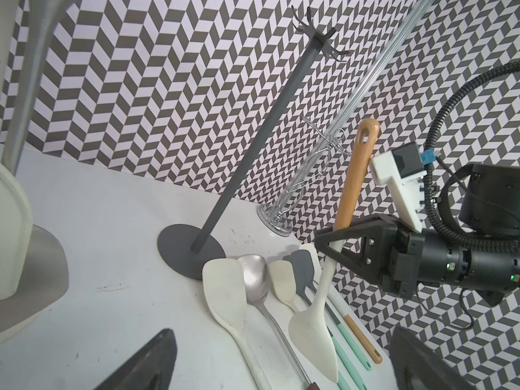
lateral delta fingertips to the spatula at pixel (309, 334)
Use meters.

From here, 0.049m to the right.

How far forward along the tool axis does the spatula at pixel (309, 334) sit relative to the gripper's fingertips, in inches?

Looks like 5.2in.

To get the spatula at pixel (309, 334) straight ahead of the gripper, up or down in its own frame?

The gripper should go down.

